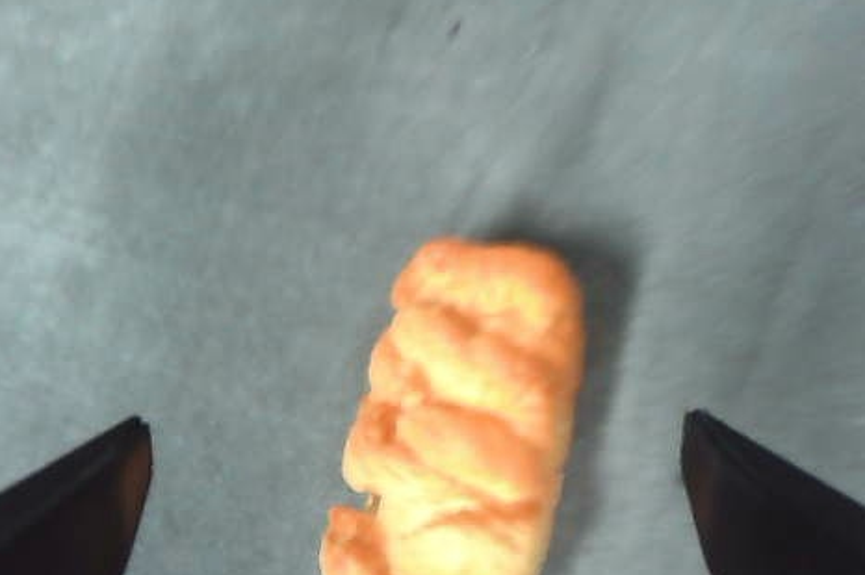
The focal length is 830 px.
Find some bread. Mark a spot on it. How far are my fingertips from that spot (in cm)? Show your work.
Where the fingertips would meet: pixel (422, 441), depth: about 12.3 cm
Bread: pixel (463, 438), depth: about 20.6 cm
Ahead = object depth - fingertip depth = 20.6 - 12.3 = 8.3 cm
Right of the fingertips: about 1.1 cm
Down from the fingertips: about 1.9 cm
Distance = sqrt(ahead^2 + right^2 + down^2) = sqrt(8.3^2 + 1.1^2 + 1.9^2) = 8.6 cm
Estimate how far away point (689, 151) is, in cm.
24.9
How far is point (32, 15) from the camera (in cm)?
37.7
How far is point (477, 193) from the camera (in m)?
0.271
